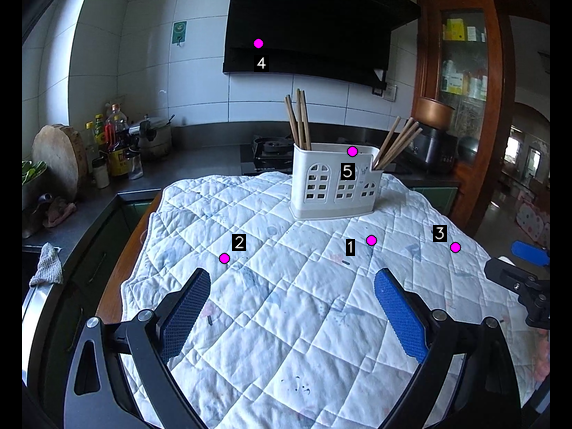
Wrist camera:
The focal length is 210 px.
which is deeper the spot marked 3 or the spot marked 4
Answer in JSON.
{"value": "spot marked 4"}
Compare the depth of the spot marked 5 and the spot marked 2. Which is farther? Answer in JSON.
{"value": "spot marked 5"}
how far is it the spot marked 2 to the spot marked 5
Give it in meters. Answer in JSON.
{"value_m": 0.335}
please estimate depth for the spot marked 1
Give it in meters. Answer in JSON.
{"value_m": 0.376}
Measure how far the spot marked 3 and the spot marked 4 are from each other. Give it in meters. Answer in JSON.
{"value_m": 1.065}
